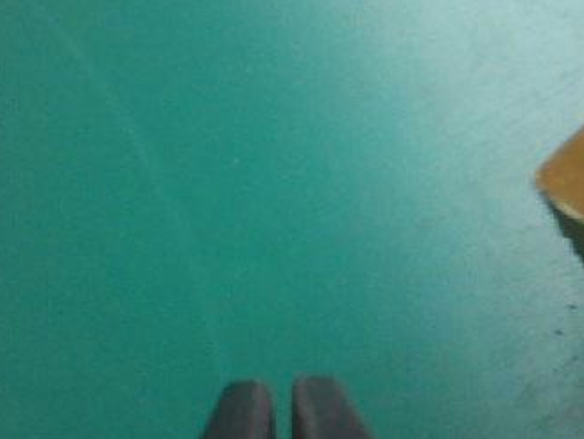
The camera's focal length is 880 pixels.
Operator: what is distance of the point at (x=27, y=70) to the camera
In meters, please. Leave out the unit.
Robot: 0.573
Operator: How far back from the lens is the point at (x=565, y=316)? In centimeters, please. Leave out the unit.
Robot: 40.7
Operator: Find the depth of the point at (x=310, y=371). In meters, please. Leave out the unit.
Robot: 0.441
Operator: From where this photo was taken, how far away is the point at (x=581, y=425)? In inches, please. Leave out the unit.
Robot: 15.4
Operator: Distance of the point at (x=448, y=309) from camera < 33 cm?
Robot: No.
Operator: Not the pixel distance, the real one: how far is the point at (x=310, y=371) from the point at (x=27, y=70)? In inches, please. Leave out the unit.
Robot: 11.1
